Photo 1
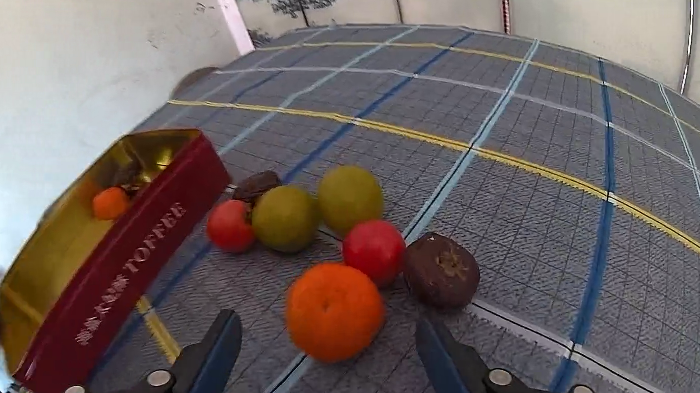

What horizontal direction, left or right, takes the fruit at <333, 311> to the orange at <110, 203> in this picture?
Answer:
left
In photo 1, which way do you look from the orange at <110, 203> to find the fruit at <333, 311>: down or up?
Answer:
down
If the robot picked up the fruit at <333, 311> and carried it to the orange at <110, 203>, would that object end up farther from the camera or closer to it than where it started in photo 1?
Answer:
farther
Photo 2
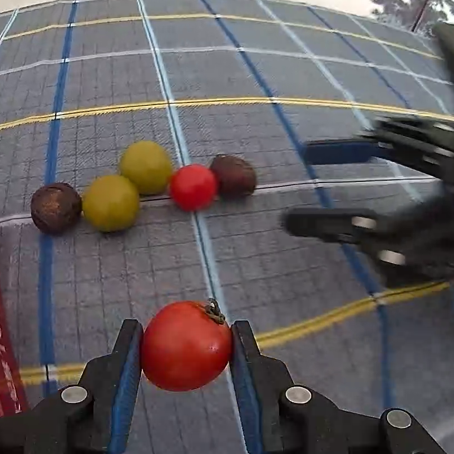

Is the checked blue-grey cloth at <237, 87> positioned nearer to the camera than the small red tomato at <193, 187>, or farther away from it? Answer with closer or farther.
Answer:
farther
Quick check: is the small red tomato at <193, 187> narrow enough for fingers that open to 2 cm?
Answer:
nope
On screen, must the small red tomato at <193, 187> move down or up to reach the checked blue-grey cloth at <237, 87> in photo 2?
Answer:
up
